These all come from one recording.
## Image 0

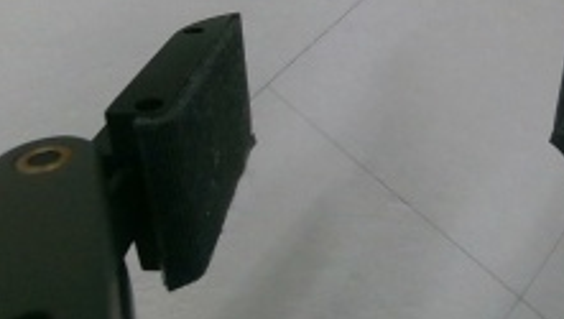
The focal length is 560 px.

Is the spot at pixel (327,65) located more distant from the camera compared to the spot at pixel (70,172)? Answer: Yep.
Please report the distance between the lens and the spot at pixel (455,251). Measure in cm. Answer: 14.5
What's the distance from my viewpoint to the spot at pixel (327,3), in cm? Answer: 17.7
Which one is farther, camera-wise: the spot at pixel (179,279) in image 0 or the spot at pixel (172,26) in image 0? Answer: spot at pixel (172,26) in image 0
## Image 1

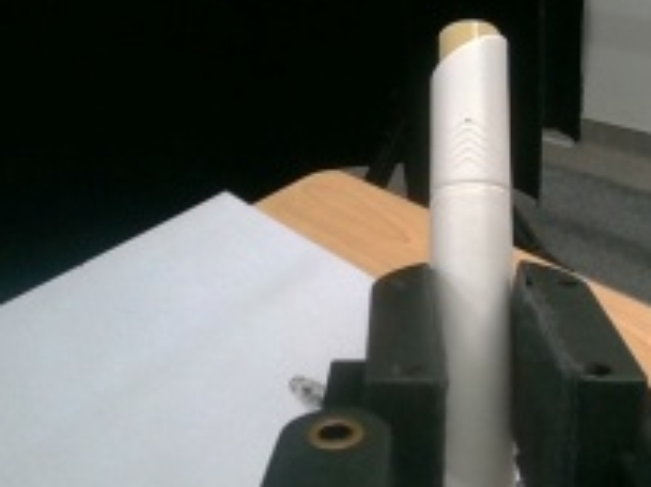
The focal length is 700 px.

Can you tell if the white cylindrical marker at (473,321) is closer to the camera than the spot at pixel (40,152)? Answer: Yep.
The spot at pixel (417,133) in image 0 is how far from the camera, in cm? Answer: 15.8
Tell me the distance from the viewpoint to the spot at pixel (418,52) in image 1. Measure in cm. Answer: 134.5
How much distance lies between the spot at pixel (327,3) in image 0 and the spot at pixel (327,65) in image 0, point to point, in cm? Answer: 2.3
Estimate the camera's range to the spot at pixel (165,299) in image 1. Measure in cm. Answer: 46.5
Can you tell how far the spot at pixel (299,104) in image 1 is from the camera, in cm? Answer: 115.9
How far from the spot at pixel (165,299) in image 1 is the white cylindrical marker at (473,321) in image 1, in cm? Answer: 39.7
